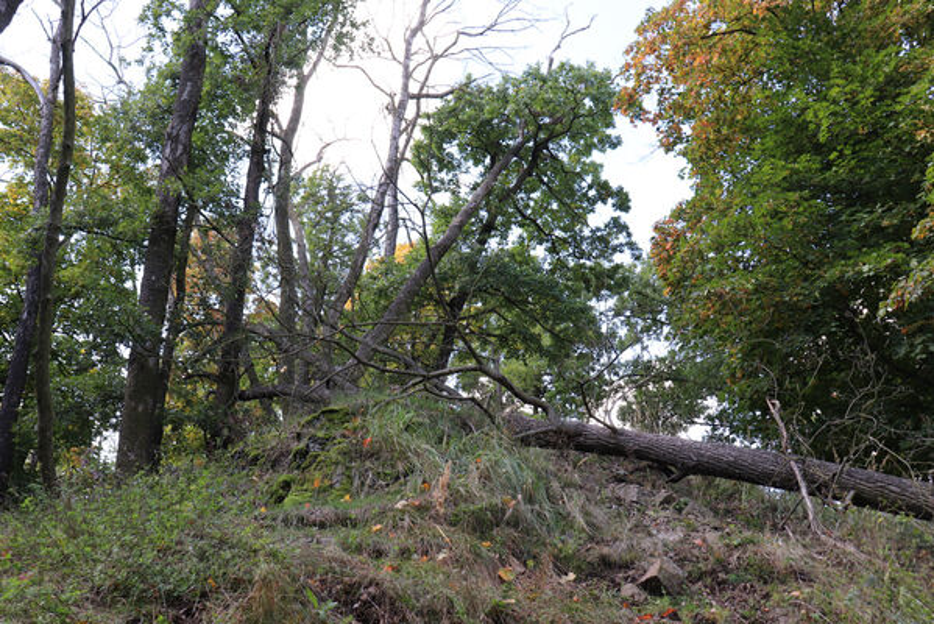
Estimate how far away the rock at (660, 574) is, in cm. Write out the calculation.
Edges: (636, 583), (685, 583)
Physical size ≈ 35.5 cm
Size in the image = 685 - 636 = 49 px
Focal length ≈ 600 px
Distance = focal length · physical size / size in the image = 600 · 35.5 / 49 = 434.7 cm
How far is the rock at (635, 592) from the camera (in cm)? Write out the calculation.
Edges: (619, 589), (647, 596)
Physical size ≈ 19.8 cm
Size in the image = √((647 - 619)² + (596 - 589)²) = 29 px
Distance = focal length · physical size / size in the image = 600 · 19.8 / 29 = 409.7 cm
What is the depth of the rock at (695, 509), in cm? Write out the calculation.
Edges: (684, 508), (713, 517)
Physical size ≈ 31.1 cm
Size in the image = √((713 - 684)² + (517 - 508)²) = 30 px
Distance = focal length · physical size / size in the image = 600 · 31.1 / 30 = 622.0 cm
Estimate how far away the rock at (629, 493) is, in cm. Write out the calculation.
Edges: (614, 492), (640, 492)
Physical size ≈ 27.5 cm
Size in the image = 640 - 614 = 26 px
Distance = focal length · physical size / size in the image = 600 · 27.5 / 26 = 634.6 cm
